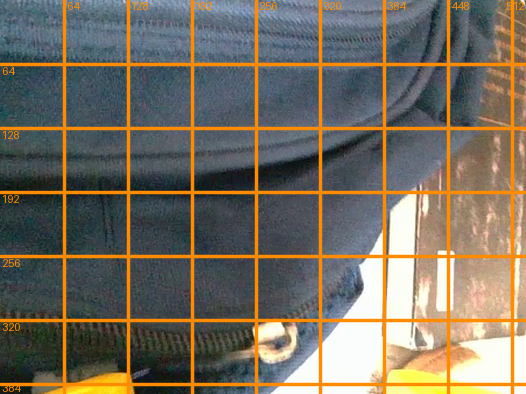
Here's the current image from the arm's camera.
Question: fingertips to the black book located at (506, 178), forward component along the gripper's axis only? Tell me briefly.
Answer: 0.139 m forward.

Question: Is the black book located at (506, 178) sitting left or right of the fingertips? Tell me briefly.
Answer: I'd say right.

